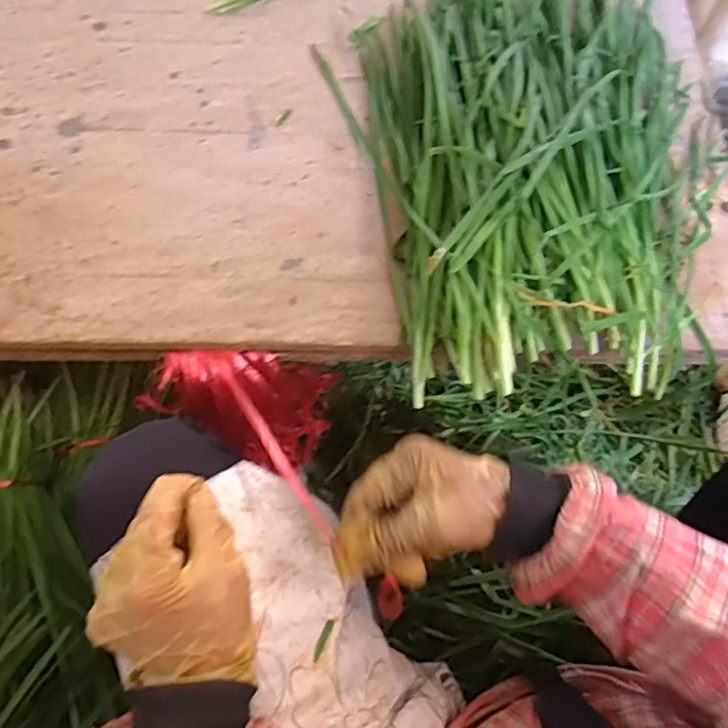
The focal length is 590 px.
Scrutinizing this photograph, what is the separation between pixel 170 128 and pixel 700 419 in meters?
0.74

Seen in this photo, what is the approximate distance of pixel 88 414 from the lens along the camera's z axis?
58.3cm

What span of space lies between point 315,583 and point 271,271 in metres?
0.24

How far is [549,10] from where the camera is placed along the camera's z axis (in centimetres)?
55.2

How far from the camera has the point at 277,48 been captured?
56.2 centimetres

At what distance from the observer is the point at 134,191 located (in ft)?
1.63

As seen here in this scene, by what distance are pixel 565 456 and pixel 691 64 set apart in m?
0.40

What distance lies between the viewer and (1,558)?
1.645 ft

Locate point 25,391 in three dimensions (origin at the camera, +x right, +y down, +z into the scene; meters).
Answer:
(-0.326, 0.027, 0.576)

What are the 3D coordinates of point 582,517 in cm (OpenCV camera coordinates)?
(12.4, 8.7, 32.5)

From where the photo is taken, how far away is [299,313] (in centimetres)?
45.3

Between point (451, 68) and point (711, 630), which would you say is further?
point (451, 68)

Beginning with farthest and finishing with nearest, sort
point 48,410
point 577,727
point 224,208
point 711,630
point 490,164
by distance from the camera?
1. point 48,410
2. point 224,208
3. point 490,164
4. point 577,727
5. point 711,630

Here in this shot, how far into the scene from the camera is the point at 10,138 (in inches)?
20.34

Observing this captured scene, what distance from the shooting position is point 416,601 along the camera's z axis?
0.59 meters

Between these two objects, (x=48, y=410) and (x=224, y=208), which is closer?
(x=224, y=208)

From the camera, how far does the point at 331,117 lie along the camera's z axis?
0.53 metres

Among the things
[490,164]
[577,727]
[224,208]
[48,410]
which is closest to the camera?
[577,727]

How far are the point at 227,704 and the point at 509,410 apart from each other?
0.47 m

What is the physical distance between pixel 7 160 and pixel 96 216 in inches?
3.91

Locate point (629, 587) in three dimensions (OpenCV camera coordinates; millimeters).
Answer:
(151, 127, 324)

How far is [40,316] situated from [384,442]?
1.429 feet

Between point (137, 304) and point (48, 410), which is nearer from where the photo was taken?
point (137, 304)
